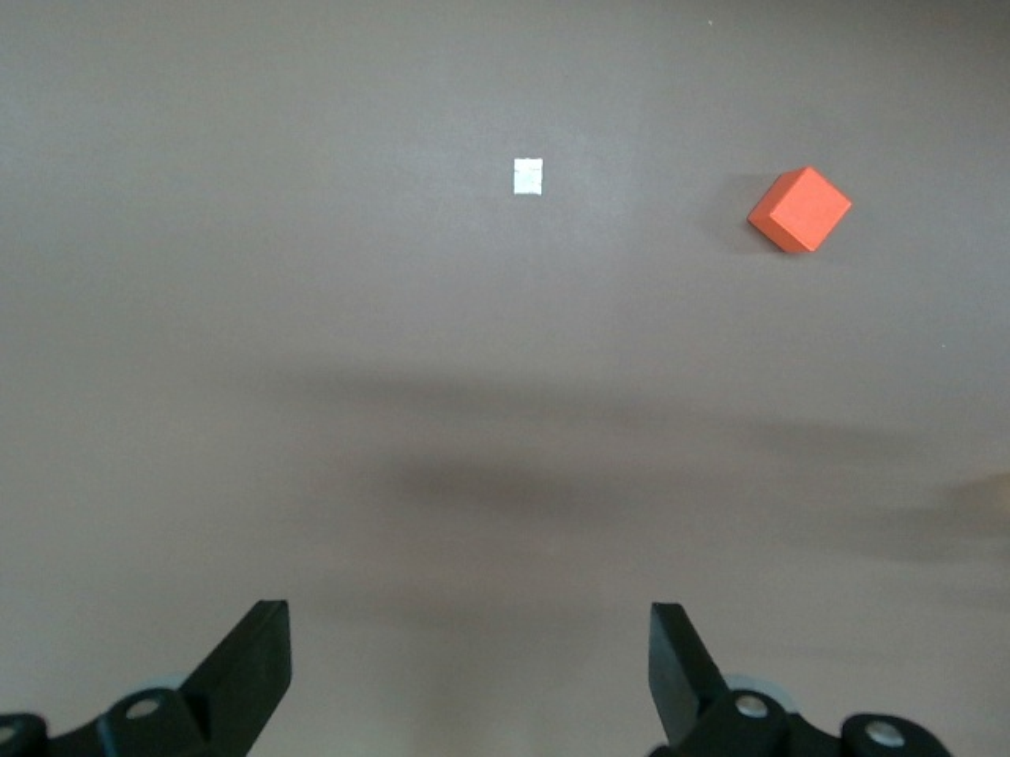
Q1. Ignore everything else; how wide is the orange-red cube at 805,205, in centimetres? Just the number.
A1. 5.8

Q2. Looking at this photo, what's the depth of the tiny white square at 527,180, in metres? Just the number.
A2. 0.526

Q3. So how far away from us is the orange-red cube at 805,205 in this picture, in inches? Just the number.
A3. 19.2

